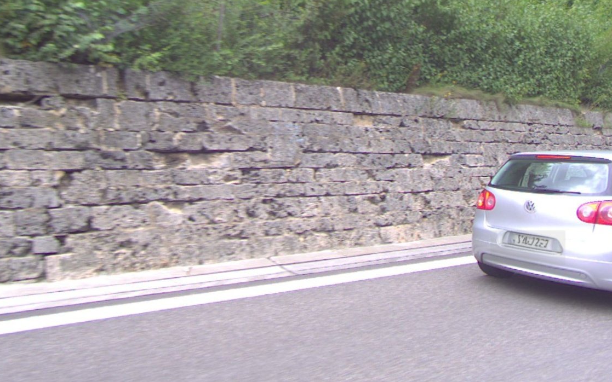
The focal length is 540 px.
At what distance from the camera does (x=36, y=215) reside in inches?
207

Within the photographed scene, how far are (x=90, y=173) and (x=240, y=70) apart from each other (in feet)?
8.56

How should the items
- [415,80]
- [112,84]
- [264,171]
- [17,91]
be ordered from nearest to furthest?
[17,91]
[112,84]
[264,171]
[415,80]

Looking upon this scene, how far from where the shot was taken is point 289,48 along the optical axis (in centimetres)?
802

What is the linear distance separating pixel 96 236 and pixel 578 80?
11410 millimetres

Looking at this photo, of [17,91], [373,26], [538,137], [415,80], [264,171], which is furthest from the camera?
[538,137]

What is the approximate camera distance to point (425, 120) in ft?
30.0

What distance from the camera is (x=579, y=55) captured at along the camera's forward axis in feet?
40.9

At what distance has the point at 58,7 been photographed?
18.7 feet

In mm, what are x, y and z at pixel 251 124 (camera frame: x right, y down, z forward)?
(-718, -840, 7012)

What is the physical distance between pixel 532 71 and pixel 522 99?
2.29ft

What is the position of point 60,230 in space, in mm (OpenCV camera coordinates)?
(-2536, 400, 5374)

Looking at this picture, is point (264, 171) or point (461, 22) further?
point (461, 22)

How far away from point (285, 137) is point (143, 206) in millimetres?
2260

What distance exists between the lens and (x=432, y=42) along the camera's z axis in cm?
961

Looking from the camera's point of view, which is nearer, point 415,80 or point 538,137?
point 415,80

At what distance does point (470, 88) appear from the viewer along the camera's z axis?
33.2 ft

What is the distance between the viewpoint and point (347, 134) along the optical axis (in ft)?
26.3

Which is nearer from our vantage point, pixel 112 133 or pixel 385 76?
pixel 112 133

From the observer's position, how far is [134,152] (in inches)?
235

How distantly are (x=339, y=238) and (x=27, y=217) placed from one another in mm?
4054

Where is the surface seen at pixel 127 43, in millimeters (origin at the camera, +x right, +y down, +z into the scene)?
(-2297, -1829, 6647)

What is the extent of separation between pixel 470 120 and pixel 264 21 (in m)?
4.31
